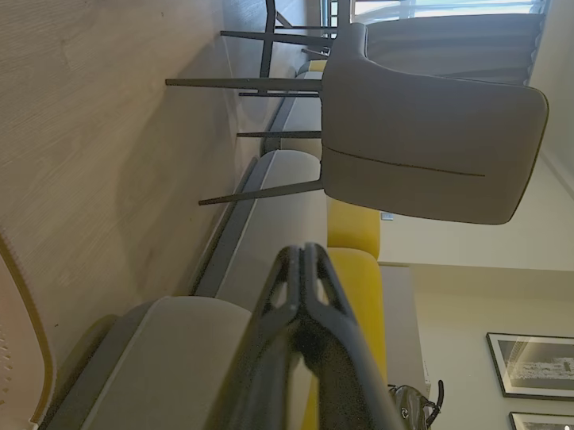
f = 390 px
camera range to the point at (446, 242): 282 centimeters.
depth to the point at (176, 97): 110 centimeters.
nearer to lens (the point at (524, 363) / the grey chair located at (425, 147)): The grey chair located at (425, 147).
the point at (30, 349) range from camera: 46 centimeters.
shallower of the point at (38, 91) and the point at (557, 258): The point at (38, 91).
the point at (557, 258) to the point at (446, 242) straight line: 77 centimeters.
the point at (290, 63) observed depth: 234 centimeters.
